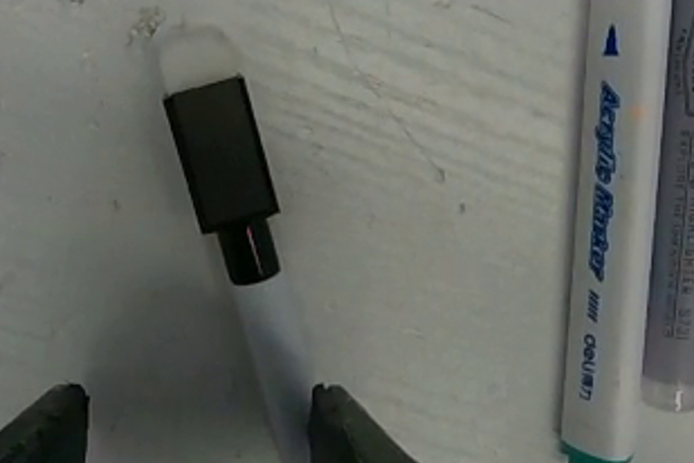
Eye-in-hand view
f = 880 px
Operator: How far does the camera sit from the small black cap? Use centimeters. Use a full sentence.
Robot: The range from the camera to the small black cap is 13.6 centimeters.
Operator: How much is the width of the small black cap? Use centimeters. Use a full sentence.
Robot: In reality, the small black cap is 1.3 centimeters wide.
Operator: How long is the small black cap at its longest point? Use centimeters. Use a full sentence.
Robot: At full length, the small black cap measures close to 2.2 centimeters.
